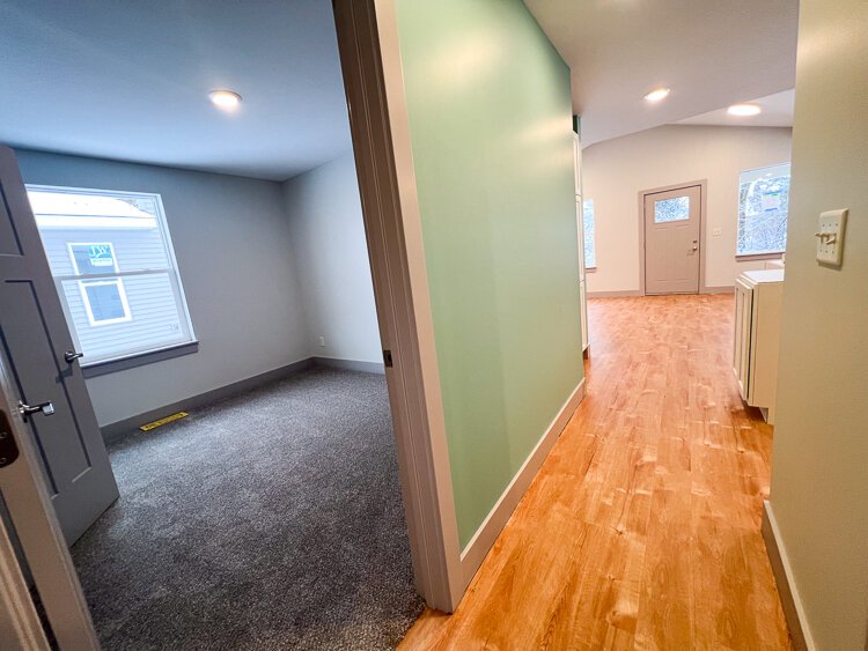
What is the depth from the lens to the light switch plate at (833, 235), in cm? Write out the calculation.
Edges: (834, 209), (827, 266)
Actual size parallel to the image plane: about 12.6 cm
Size in the image = sqrt((834 - 827)^2 + (266 - 209)^2) = 57 px
Focal length: about 350 px
Depth = focal length * actual size / size in the image = 350 * 12.6 / 57 = 77.4 cm
